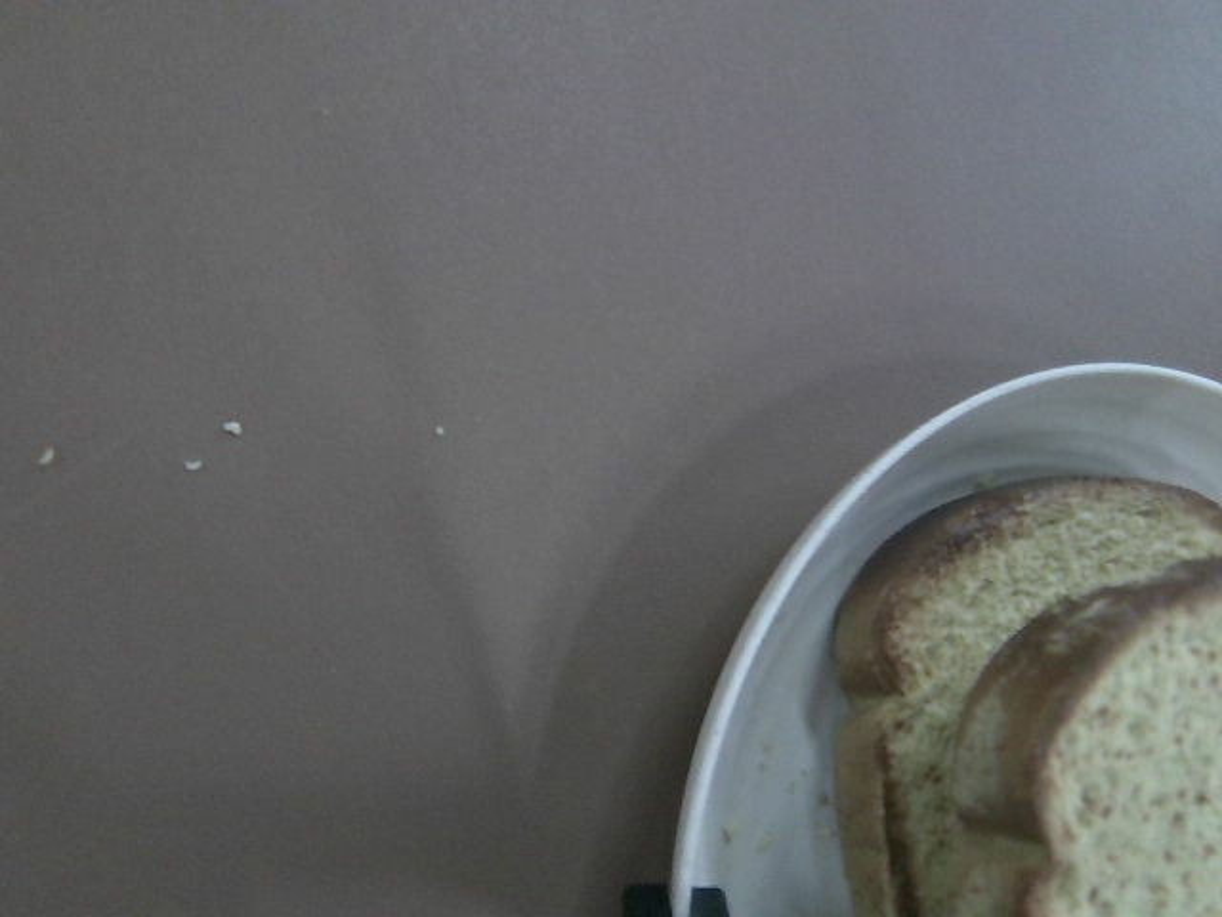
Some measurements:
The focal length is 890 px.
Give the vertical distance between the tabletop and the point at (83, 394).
0 millimetres.
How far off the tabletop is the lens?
166 millimetres.
